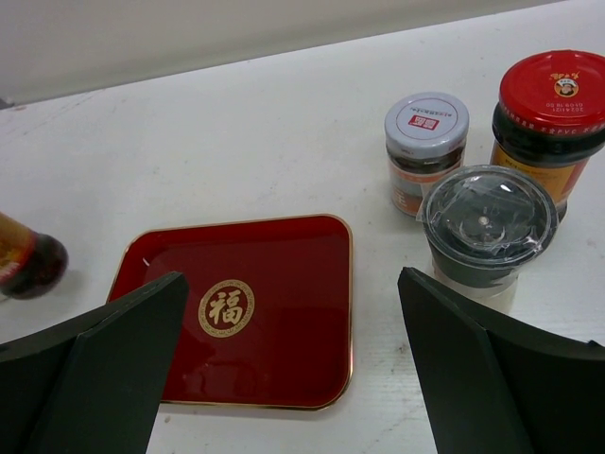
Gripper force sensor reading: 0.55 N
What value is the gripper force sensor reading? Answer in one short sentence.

The gripper force sensor reads 0.55 N.

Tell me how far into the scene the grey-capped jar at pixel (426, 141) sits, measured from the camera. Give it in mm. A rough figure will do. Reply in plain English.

Roughly 266 millimeters from the viewpoint.

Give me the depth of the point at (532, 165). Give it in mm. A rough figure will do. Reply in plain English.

It's 231 millimeters away.

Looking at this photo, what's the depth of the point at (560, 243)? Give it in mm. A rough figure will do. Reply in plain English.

Roughly 297 millimeters.

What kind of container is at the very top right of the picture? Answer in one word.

Jar

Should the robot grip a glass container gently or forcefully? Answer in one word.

Gently

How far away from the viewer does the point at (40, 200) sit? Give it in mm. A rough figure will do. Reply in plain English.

It's about 508 millimeters away.

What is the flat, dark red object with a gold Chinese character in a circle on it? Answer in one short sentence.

It is a tray.

